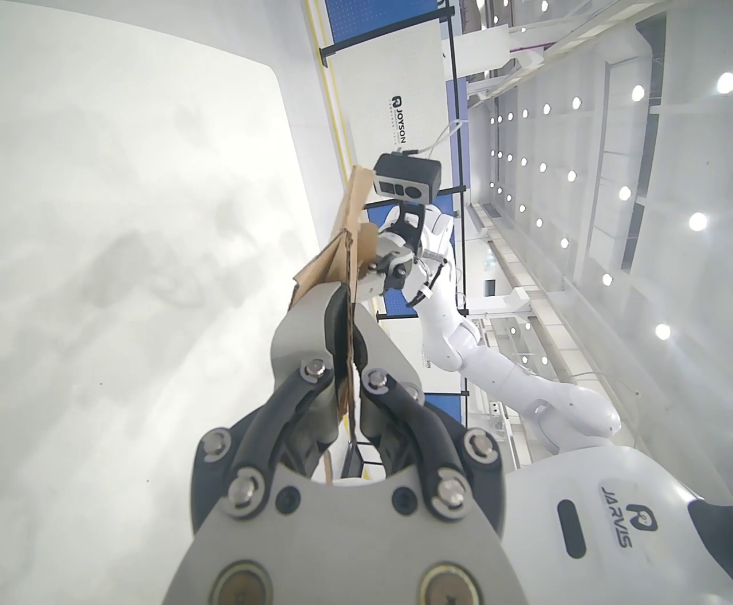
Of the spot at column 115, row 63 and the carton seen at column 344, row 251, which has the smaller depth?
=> Between the spot at column 115, row 63 and the carton seen at column 344, row 251, the lens is nearest to the carton seen at column 344, row 251.
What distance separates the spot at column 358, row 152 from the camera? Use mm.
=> Seen from the camera, the spot at column 358, row 152 lies at a depth of 2837 mm.
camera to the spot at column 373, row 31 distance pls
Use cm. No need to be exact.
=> The range from the camera to the spot at column 373, row 31 is 225 cm.
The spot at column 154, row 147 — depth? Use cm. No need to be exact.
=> In camera coordinates, the spot at column 154, row 147 has a depth of 29 cm.
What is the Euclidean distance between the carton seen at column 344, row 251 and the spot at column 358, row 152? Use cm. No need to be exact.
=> The actual distance between the carton seen at column 344, row 251 and the spot at column 358, row 152 is close to 315 cm.
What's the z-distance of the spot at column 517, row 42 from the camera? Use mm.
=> Along the camera's viewing axis, the spot at column 517, row 42 is 3960 mm out.
